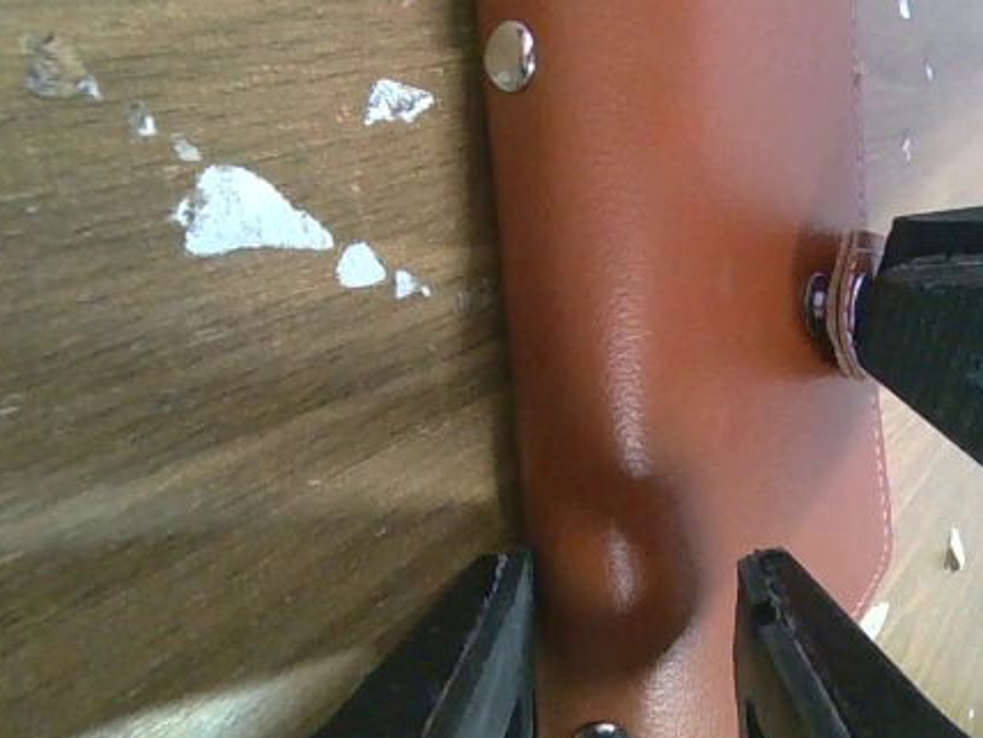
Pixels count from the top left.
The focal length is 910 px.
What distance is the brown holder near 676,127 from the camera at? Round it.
9 cm.
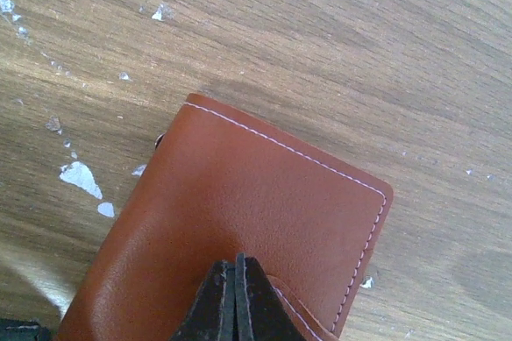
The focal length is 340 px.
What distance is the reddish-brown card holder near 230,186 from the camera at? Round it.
9 cm.
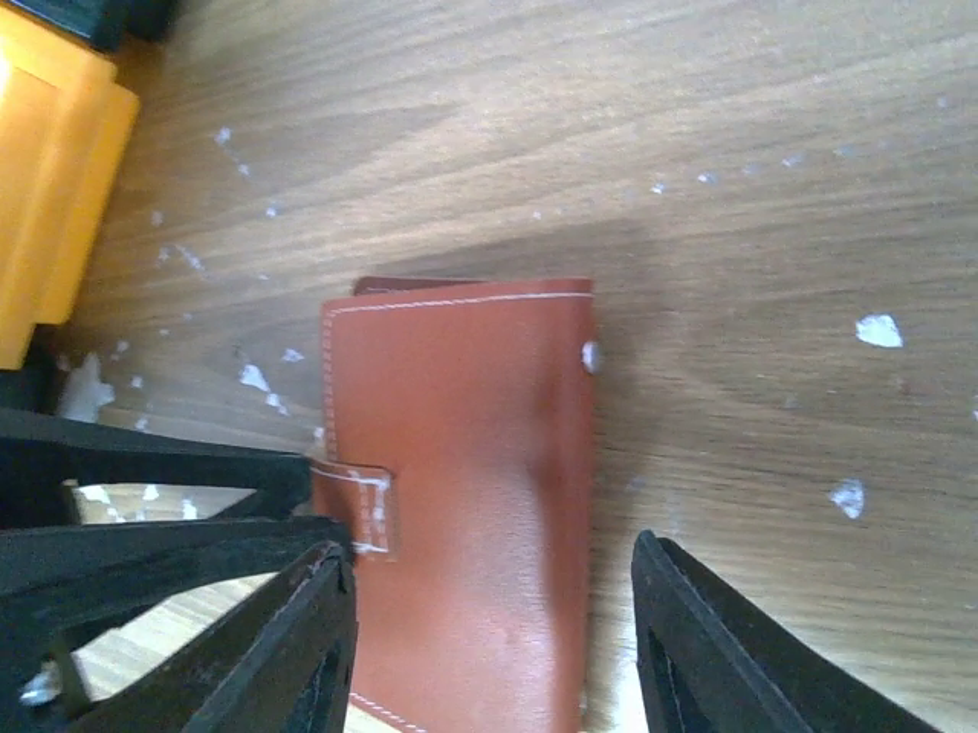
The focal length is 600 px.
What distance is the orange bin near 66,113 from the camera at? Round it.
20 cm.
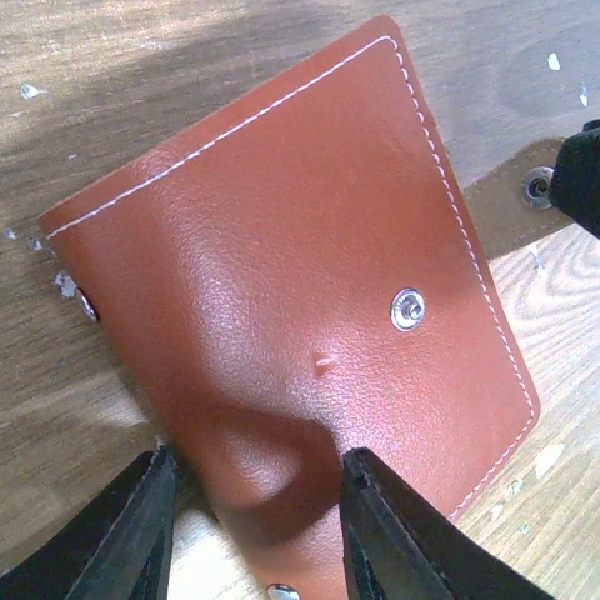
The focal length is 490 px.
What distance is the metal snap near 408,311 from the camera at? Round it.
10 cm.
